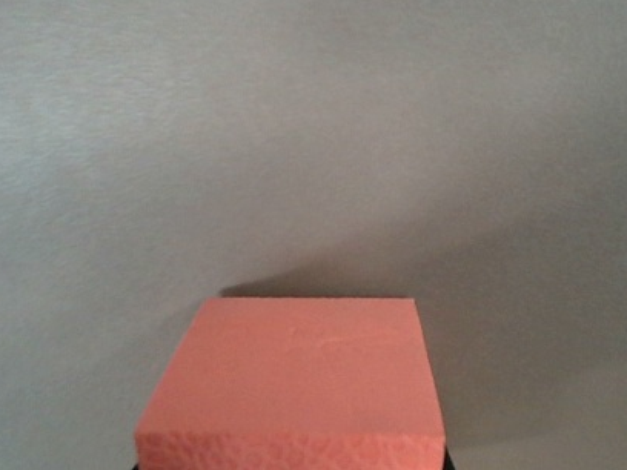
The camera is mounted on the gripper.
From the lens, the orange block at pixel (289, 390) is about 12 cm away.
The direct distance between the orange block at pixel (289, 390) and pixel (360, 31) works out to 9 cm.
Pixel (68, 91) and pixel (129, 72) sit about 2 cm from each other.
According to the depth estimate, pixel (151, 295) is 18 cm from the camera.
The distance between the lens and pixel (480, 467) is 19 cm.
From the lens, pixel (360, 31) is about 15 cm away.
